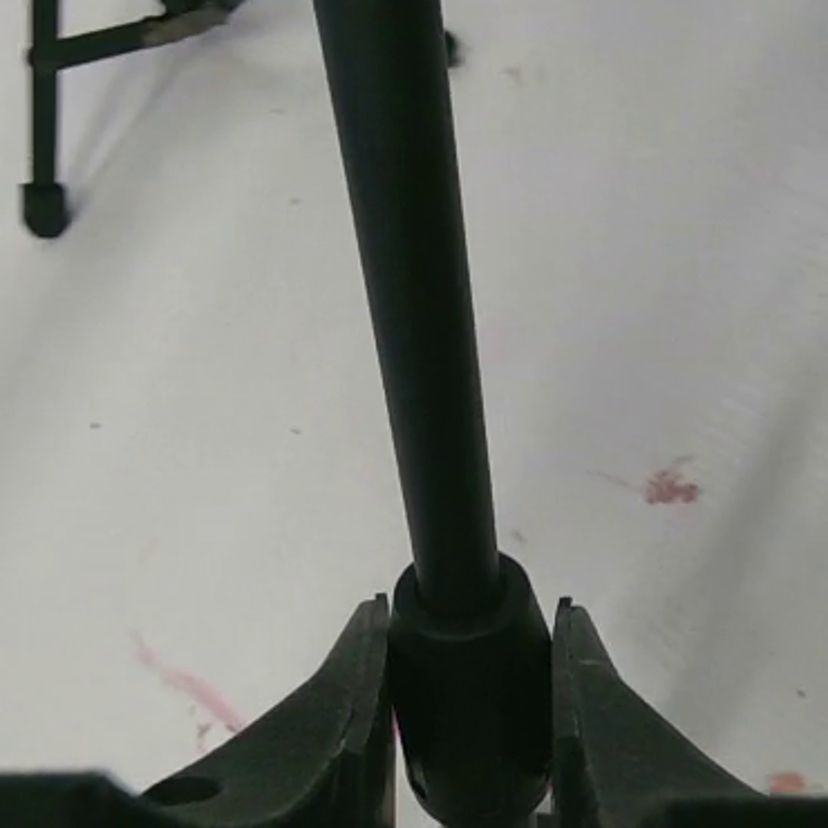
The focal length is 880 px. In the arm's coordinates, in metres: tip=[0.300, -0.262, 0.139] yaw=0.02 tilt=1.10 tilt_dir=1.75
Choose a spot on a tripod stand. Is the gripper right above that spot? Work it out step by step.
Tripod stand: at (193, 12)
Going straight down, the gripper lands at: (487, 626)
Gap right in the image ≈ -0.145 m
Gap up in the image ≈ 0.231 m
Image right, in the arm's axes = (cos(yaw), sin(yaw)) = (cos(0.02), sin(0.02)) = (1.000, 0.020)
Image up, in the arm's axes = (-sin(yaw), cos(yaw)) = (-0.020, 1.000)
Move = gap right × image right + gap up × image up = -0.145 × (1.000, 0.020) + 0.231 × (-0.020, 1.000) = (-0.150, 0.228) m
Target = tip + move = (0.300, -0.262) + (-0.150, 0.228) = (0.150, -0.034) m
Length of the move = √((-0.150)² + 0.228²) = 0.273 m
Lined up (within 0.02 m)? 0.273 ≥ 0.02, so no
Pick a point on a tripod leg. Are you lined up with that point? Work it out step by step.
Tripod leg: at (43, 198)
Going straight down, the gripper lands at: (487, 626)
Gap right in the image ≈ -0.215 m
Gap up in the image ≈ 0.174 m
Image right, in the arm's axes = (cos(yaw), sin(yaw)) = (cos(0.02), sin(0.02)) = (1.000, 0.020)
Image up, in the arm's axes = (-sin(yaw), cos(yaw)) = (-0.020, 1.000)
Move = gap right × image right + gap up × image up = -0.215 × (1.000, 0.020) + 0.174 × (-0.020, 1.000) = (-0.218, 0.170) m
Target = tip + move = (0.300, -0.262) + (-0.218, 0.170) = (0.082, -0.092) m
Length of the move = √((-0.218)² + 0.170²) = 0.276 m
Lined up (within 0.02 m)? 0.276 ≥ 0.02, so no
